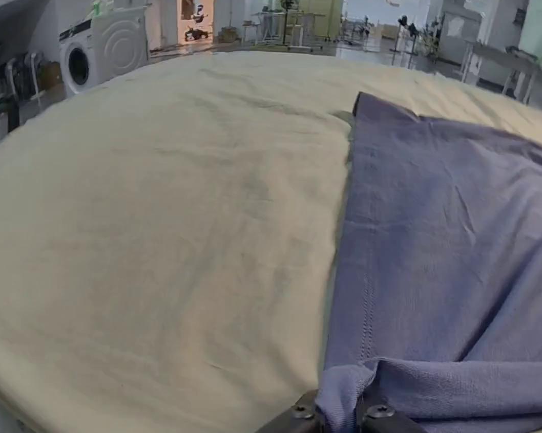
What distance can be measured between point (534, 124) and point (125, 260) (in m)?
0.836

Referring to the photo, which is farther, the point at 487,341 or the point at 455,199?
the point at 455,199

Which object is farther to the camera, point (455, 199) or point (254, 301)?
point (455, 199)

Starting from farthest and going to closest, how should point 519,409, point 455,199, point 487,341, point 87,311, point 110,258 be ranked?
1. point 455,199
2. point 110,258
3. point 87,311
4. point 487,341
5. point 519,409

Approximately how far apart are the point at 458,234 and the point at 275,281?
0.126 meters

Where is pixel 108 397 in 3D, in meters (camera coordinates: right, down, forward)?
(-0.080, 0.076, 0.106)

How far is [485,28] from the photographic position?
12.696 ft

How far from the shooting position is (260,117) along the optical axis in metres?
0.352

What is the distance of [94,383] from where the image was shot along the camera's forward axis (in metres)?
0.110

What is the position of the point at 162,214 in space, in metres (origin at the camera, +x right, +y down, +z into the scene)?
(-0.079, -0.004, 0.206)

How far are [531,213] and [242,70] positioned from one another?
63.8 centimetres

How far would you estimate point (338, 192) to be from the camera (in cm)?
21.3

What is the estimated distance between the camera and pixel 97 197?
23.5 centimetres

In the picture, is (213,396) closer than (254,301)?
Yes

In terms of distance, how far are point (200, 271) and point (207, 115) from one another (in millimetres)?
269

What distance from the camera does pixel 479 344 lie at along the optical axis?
106 millimetres

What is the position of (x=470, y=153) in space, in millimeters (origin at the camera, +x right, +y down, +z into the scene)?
(212, -79, 267)

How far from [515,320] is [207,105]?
435 mm

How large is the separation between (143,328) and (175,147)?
0.688 feet

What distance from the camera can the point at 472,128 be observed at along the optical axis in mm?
315

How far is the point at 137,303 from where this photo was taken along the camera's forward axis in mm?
146

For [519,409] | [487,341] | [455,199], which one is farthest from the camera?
[455,199]

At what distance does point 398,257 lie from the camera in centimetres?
15.7
